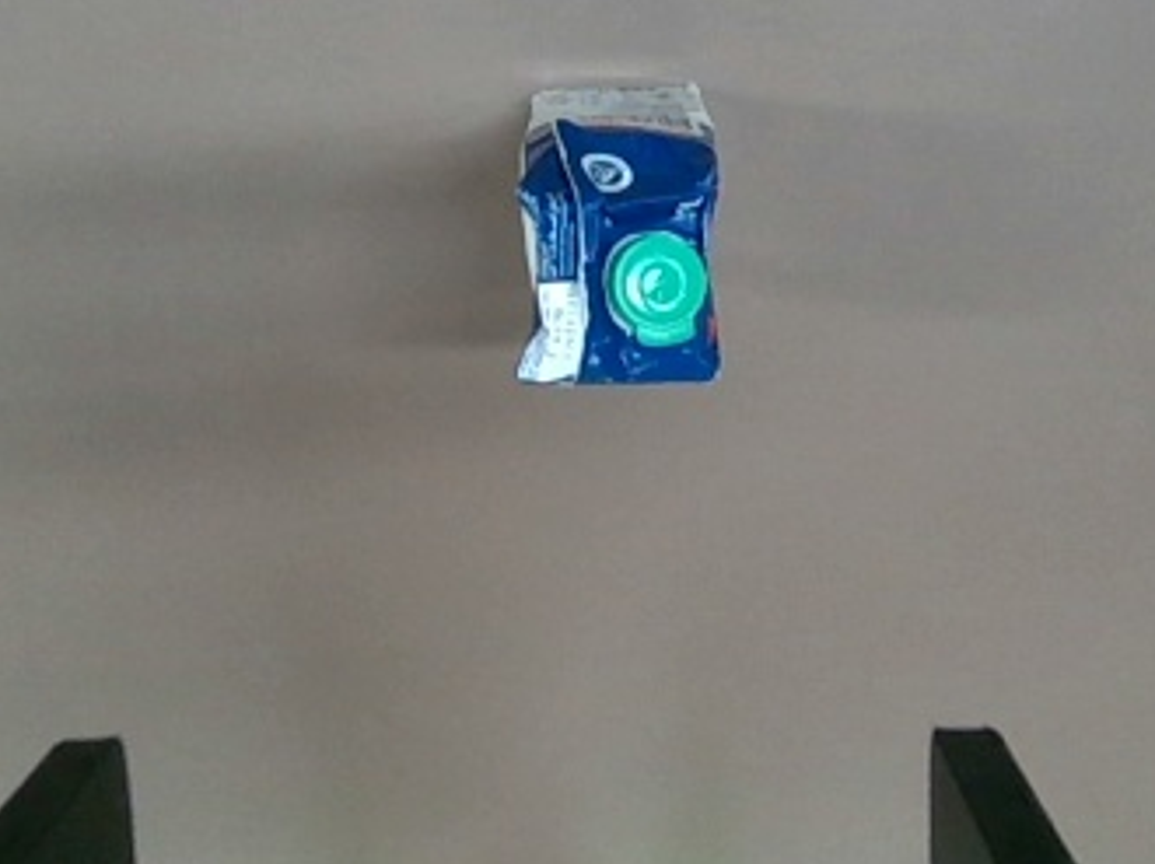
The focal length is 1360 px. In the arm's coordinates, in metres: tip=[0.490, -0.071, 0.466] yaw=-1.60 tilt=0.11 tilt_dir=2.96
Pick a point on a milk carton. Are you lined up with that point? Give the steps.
Milk carton: at (621, 253)
Where the gripper would land: (591, 256)
Gap right in the picture ≈ 0.010 m
Gap up in the picture ≈ 0.000 m
Picture right, in the arm's axes = (cos(yaw), sin(yaw)) = (cos(-1.60), sin(-1.60)) = (-0.029, -1.000)
Picture up, in the arm's axes = (-sin(yaw), cos(yaw)) = (1.000, -0.029)
Move = gap right · picture right + gap up · picture up = 0.010 · (-0.029, -1.000) + 0.000 · (1.000, -0.029) = (0.000, -0.010) m
New position = tip + move = (0.490, -0.071) + (0.000, -0.010) = (0.490, -0.081) m
Length of the move = √(0.000² + (-0.010)²) = 0.010 m
Lined up (within 0.02 m)? 0.010 < 0.02, so yes
